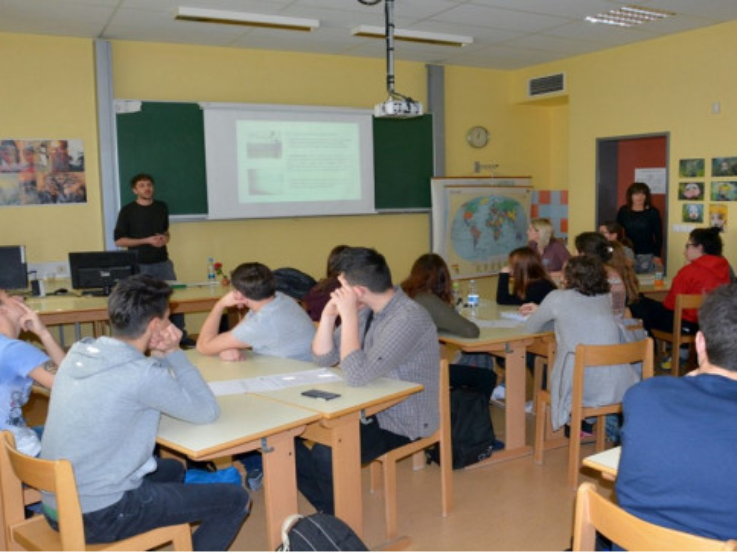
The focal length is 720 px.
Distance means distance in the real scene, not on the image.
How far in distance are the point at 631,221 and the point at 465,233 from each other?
217 cm

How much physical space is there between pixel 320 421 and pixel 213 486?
0.47 meters

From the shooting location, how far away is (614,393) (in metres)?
3.82

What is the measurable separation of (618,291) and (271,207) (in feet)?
13.7

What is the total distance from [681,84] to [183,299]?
5306 mm

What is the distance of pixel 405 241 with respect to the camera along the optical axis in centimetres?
883

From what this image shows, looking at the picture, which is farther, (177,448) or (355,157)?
(355,157)

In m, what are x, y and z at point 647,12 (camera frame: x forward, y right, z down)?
(6.36, 2.51, -2.37)

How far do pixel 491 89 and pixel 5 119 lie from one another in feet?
18.2

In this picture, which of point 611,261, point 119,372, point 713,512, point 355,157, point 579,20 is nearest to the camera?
point 713,512

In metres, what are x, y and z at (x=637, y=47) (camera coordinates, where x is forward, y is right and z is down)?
(7.55, 2.87, -2.44)

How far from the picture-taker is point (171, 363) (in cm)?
267

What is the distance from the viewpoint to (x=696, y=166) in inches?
281

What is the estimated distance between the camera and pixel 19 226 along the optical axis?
6.85m

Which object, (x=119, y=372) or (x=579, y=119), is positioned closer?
(x=119, y=372)

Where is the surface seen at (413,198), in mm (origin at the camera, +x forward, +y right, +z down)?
(8713, 548, -945)

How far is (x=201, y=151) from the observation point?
7462mm

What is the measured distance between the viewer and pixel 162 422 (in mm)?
2702

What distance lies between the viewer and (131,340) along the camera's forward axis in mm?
2528

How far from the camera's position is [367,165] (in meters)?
8.31

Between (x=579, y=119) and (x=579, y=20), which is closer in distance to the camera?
(x=579, y=20)

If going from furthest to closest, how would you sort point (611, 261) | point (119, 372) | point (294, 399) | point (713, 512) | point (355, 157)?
point (355, 157) > point (611, 261) > point (294, 399) > point (119, 372) > point (713, 512)

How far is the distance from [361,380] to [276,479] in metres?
0.58
